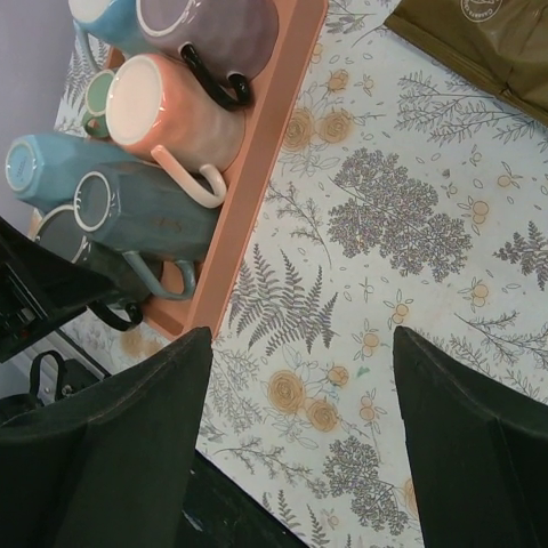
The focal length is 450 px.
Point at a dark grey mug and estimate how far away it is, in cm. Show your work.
Position in the image: (59, 234)
Edges: (45, 215), (132, 301)
Size in the image = √((132 - 45)² + (301 - 215)²) = 122 px
Actual size ≈ 11.0 cm
Depth = focal length × actual size / size in the image = 450 × 11.0 / 122 = 40.6 cm
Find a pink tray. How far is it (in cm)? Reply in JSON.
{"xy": [277, 85], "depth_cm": 38.3}
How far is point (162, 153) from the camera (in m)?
0.356
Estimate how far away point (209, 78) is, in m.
0.358
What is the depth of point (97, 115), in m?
0.427
